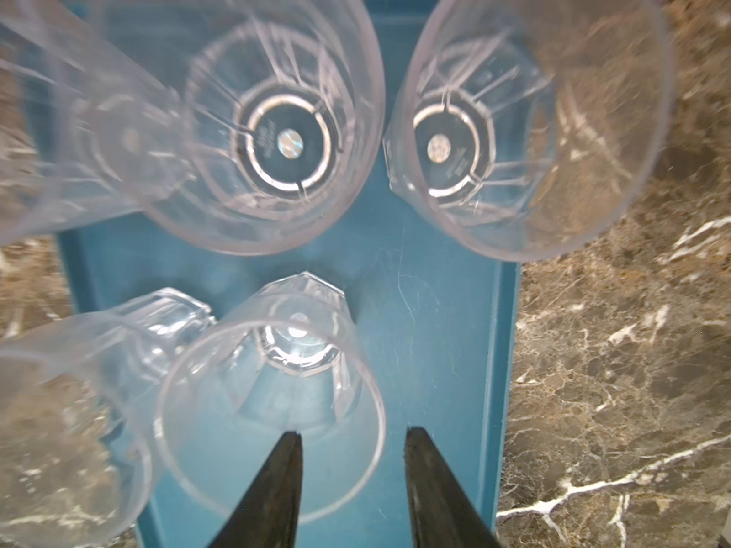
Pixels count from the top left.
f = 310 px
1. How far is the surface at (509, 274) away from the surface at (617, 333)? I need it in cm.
It comes to 10.0 centimetres.
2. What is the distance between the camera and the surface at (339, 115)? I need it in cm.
Around 16.4 centimetres.
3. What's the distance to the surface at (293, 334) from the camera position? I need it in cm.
I'd say 19.7 centimetres.
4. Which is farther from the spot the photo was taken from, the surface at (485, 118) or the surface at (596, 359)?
The surface at (596, 359) lies farther out.
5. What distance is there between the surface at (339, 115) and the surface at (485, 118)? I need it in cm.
Around 8.2 centimetres.
